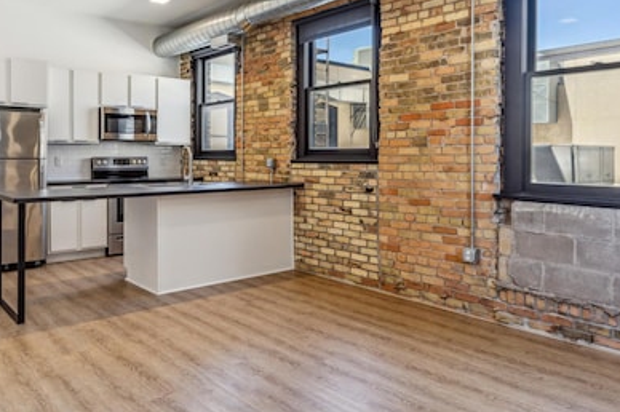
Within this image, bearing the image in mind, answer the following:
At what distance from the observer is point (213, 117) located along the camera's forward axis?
6805mm

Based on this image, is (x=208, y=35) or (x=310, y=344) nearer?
(x=310, y=344)

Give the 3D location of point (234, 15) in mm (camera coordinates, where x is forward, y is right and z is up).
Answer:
(5253, -777, 1954)

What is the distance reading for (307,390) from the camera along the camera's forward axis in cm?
284

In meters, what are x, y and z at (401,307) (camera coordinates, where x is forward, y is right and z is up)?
(4.32, 0.71, -0.78)

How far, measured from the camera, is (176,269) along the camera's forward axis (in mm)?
4662

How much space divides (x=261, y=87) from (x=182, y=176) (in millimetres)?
1891

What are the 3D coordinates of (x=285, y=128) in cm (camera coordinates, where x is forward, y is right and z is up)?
(557, -27, 83)

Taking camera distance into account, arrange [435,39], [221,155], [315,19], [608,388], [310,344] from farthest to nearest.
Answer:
[221,155], [315,19], [435,39], [310,344], [608,388]

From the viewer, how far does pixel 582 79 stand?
141 inches

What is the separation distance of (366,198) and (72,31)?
4.12 meters

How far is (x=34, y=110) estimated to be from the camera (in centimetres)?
546

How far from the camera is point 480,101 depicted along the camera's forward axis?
392 cm

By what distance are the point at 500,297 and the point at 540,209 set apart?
0.70 m

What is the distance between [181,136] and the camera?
6860 mm

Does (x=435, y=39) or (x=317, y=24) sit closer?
(x=435, y=39)

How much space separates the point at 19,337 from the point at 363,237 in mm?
2821

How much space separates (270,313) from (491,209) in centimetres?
178

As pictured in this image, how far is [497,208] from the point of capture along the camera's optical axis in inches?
154

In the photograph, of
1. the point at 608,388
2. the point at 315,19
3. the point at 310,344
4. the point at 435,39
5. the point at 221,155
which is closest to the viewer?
the point at 608,388

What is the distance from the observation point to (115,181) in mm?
6392

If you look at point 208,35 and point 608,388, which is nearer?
point 608,388

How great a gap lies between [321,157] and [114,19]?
3.38 metres
